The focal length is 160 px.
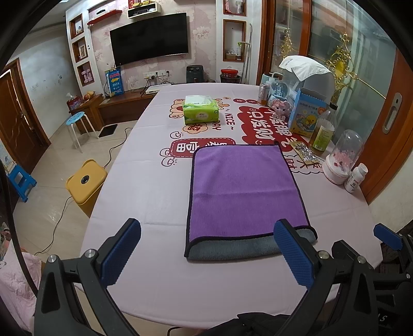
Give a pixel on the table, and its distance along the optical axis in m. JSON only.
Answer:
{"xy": [144, 180], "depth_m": 0.419}

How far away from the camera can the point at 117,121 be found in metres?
2.059

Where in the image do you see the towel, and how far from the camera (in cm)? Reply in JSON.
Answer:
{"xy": [242, 188], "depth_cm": 39.3}

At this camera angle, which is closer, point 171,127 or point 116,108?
point 171,127

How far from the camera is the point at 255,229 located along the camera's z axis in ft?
1.053

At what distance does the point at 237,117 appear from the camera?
0.628 m

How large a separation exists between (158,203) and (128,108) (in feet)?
6.825

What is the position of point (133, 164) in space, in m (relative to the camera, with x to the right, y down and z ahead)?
(-0.227, -0.032, 0.462)

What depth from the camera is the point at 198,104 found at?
0.569 metres

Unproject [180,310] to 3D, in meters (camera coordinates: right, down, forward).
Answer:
(-0.047, 0.255, 0.215)

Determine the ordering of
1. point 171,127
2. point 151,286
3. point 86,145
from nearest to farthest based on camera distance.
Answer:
1. point 151,286
2. point 171,127
3. point 86,145

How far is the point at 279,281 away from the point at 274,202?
0.624ft

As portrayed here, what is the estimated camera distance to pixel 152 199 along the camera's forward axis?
381 millimetres

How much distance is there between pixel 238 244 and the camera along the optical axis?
29.6 cm

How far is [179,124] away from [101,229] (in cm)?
47.1

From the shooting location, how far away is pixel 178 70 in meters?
1.884

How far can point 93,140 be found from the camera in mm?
1846

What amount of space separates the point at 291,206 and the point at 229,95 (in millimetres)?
682

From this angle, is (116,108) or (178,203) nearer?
(178,203)
